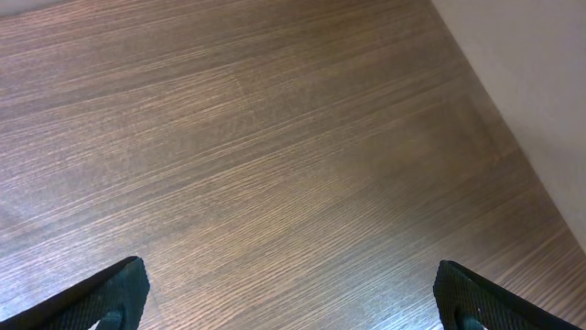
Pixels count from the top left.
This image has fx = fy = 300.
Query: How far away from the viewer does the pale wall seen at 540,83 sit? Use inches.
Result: 14.1 in
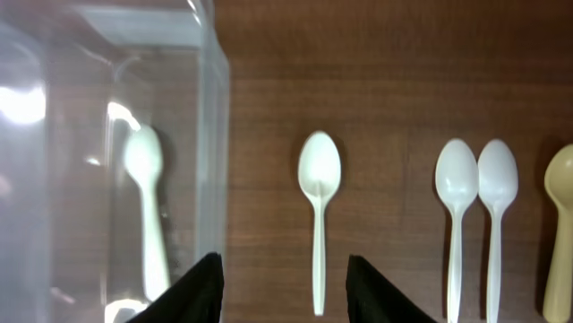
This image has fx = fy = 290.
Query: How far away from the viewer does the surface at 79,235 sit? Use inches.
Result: 10.7 in
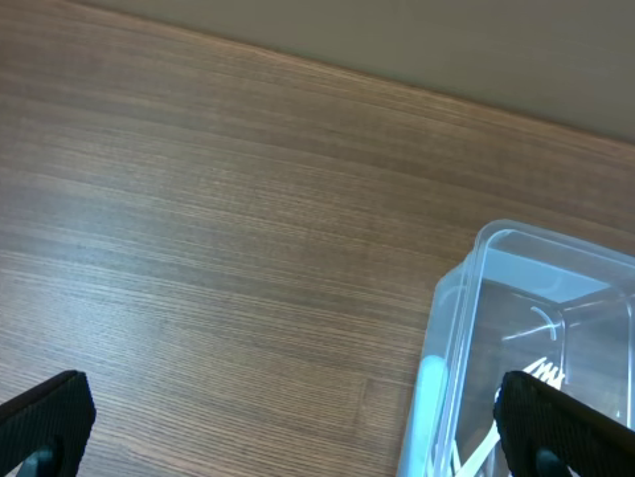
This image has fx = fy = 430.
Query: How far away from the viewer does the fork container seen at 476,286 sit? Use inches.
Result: 10.7 in
